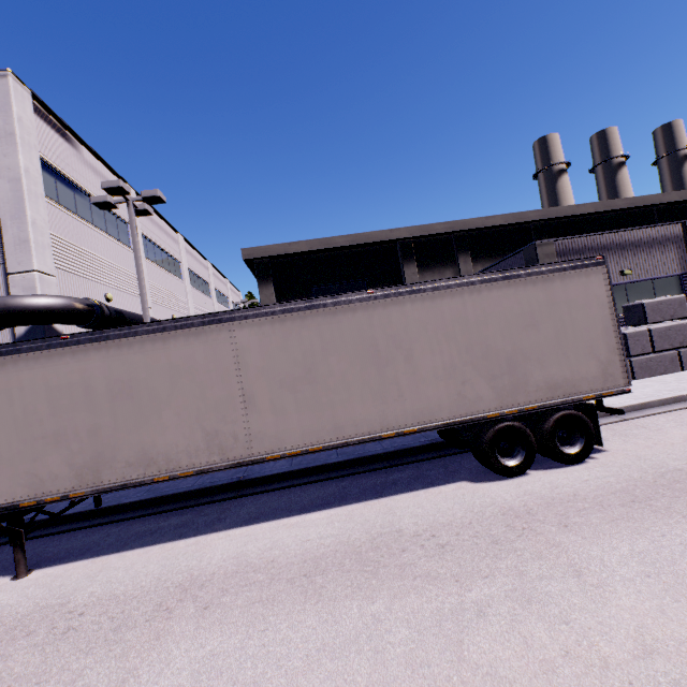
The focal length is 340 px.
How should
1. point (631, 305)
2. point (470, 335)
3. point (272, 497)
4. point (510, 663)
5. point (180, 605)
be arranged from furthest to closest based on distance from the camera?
point (631, 305) → point (272, 497) → point (470, 335) → point (180, 605) → point (510, 663)

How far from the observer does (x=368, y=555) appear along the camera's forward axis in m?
4.94

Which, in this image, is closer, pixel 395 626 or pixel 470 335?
pixel 395 626

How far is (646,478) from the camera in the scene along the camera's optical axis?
230 inches

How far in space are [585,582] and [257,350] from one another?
5562 millimetres

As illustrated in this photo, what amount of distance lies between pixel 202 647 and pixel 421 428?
443 cm

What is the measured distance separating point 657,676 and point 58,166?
71.0 feet

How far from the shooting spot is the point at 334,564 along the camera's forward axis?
487cm

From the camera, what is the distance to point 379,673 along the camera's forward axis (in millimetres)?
3107

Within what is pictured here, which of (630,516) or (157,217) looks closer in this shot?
(630,516)

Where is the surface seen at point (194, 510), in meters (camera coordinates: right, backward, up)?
(-3.35, -7.75, -3.77)

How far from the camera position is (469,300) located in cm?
675

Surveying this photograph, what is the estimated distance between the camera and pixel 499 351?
6.75 meters

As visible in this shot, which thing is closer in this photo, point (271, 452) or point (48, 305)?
point (271, 452)

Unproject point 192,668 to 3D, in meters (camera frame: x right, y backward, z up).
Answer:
(-1.54, -3.50, -3.31)

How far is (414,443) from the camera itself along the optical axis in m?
9.07

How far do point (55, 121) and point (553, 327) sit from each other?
20987 millimetres

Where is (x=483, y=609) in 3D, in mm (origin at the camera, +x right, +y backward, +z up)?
(1484, -3639, -2814)

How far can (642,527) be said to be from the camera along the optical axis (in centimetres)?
455

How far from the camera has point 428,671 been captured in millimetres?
3051

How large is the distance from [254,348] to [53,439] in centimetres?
377

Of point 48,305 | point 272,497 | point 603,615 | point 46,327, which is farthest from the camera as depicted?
point 46,327

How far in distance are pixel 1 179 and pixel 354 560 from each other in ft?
56.1
